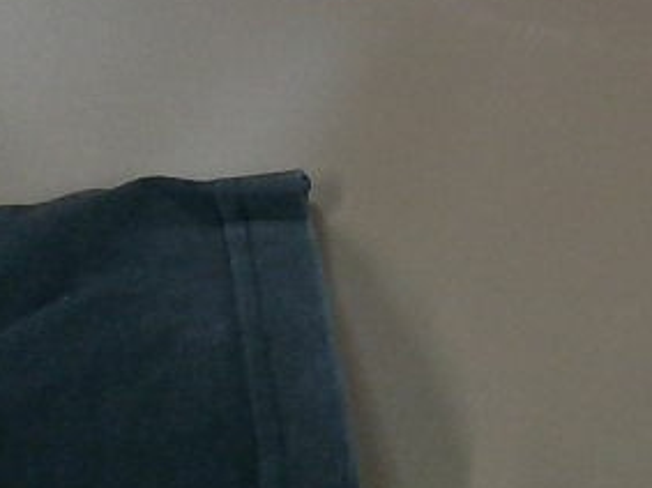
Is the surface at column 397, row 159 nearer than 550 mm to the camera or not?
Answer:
yes
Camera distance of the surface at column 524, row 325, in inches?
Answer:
about 12.0 in
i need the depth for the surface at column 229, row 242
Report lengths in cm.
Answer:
about 31.1 cm
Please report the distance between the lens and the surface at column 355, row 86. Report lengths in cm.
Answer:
about 34.8 cm
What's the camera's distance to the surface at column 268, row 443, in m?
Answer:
about 0.280 m
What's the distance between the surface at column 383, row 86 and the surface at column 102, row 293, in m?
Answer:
about 0.113 m
